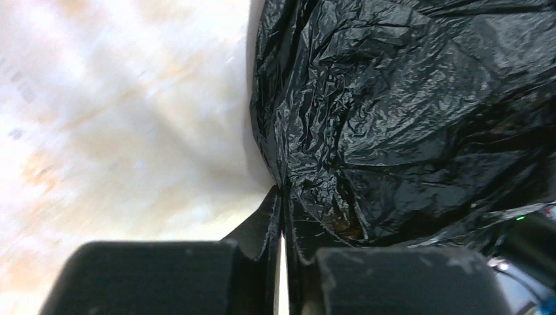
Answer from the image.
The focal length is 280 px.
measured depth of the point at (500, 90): 0.173 meters.
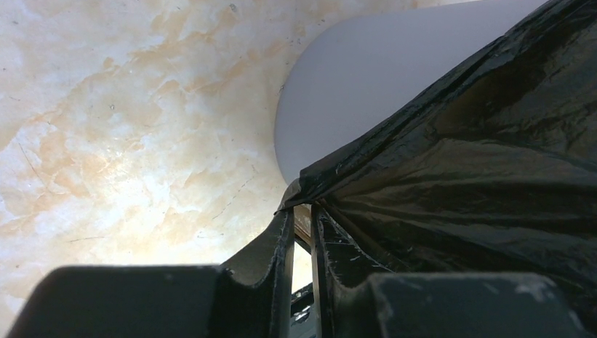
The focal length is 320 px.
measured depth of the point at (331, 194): 0.147 meters.
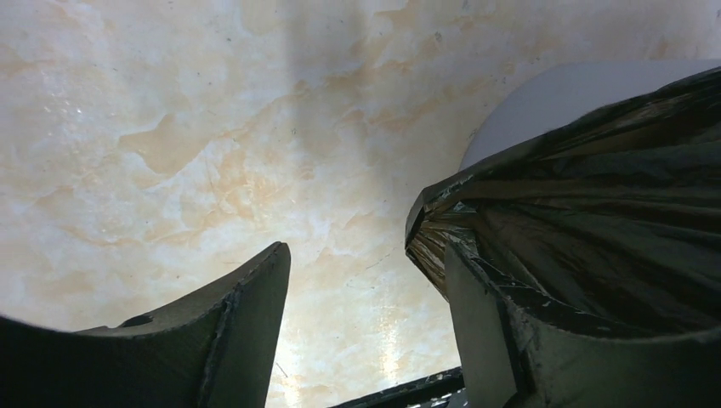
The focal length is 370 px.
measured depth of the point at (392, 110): 0.228 meters.
